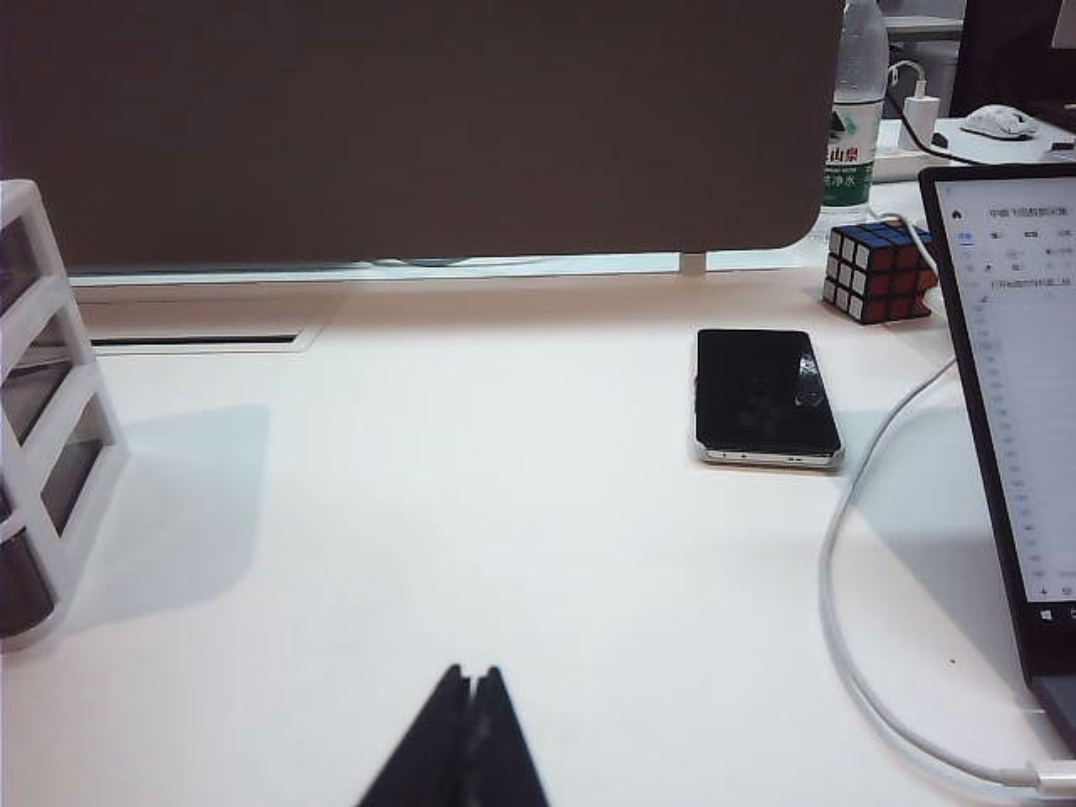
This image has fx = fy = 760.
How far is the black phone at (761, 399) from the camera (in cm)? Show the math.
True size ≈ 7.4 cm
Edge pixels: (695, 399), (826, 399)
Apparent size = 826 - 695 = 131 px
Depth = focal length * true size / apparent size = 760 * 7.4 / 131 = 42.9 cm
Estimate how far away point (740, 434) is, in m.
0.408
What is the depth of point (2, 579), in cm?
29.7
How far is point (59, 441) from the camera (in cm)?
34.5
